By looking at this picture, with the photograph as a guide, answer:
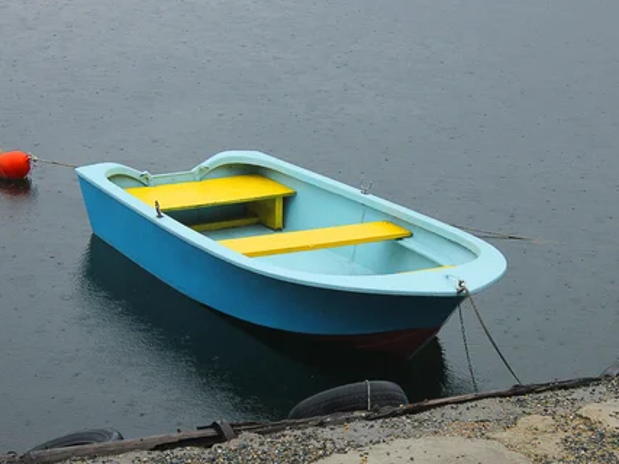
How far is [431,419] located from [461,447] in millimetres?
548

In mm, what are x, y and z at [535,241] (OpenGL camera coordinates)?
(2570, -107, -13846)

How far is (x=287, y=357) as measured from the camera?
11.2m

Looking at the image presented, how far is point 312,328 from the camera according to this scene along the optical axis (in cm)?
1078

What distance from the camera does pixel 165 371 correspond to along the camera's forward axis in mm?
10934

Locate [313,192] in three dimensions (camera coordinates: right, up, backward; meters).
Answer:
(0.05, 0.43, -13.01)

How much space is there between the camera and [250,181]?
44.7 feet

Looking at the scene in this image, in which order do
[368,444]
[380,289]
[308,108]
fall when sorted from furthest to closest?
[308,108] > [380,289] > [368,444]

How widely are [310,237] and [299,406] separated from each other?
273 cm

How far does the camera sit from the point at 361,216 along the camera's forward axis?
40.4ft

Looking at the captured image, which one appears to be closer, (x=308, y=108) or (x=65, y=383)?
(x=65, y=383)

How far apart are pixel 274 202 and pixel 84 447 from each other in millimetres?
5734

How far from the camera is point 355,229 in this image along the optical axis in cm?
1163

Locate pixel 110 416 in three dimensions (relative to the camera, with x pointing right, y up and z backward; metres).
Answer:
(-1.64, -1.53, -10.03)

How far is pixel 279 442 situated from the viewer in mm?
8059

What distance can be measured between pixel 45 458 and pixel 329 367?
12.0 feet

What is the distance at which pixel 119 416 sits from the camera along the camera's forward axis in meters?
10.0

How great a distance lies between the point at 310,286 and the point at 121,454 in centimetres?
286

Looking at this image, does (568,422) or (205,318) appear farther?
(205,318)

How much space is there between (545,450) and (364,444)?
1.19 meters

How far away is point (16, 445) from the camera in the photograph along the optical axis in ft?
31.3

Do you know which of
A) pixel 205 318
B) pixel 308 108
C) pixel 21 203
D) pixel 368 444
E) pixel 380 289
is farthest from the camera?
pixel 308 108

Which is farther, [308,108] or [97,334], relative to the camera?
[308,108]
